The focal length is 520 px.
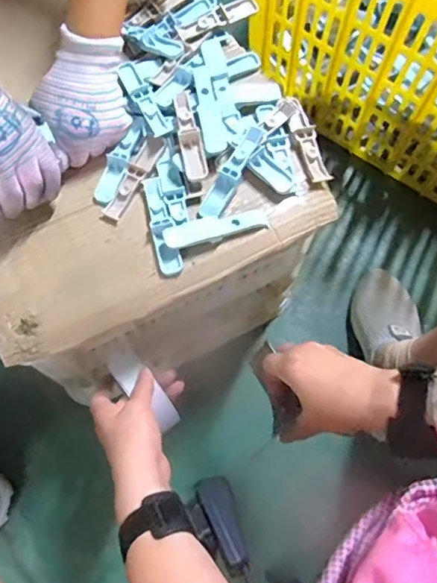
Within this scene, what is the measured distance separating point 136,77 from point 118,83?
0.03 metres

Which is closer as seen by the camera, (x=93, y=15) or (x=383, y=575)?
(x=383, y=575)

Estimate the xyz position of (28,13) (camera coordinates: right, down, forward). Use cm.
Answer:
(-23.3, -34.2, 60.1)

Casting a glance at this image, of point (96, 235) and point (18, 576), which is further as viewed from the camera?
point (18, 576)

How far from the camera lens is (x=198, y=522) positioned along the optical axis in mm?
436

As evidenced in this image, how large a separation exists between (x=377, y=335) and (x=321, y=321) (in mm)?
93

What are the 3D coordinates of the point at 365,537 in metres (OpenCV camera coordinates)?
(0.115, 0.194, 0.443)

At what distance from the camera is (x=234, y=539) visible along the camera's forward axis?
42.6cm

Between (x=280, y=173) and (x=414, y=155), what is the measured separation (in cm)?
41.2

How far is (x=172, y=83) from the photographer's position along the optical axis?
0.52 m

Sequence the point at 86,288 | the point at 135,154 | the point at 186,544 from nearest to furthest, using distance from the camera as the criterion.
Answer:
the point at 186,544
the point at 86,288
the point at 135,154

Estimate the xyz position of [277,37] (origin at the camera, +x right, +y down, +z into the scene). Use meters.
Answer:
(0.087, -0.380, 0.760)

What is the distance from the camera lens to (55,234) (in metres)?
0.49

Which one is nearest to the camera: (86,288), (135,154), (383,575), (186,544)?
(383,575)

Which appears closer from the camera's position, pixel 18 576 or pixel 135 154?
pixel 135 154

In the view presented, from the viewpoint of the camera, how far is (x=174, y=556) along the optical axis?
1.268 ft

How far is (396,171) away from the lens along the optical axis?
0.87 metres

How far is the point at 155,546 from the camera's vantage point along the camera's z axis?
0.39 metres

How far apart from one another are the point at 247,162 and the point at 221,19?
184 mm

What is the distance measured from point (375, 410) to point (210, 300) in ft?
0.76

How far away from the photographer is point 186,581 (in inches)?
14.71

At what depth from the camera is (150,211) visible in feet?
1.61

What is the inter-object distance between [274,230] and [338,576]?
28.6 cm
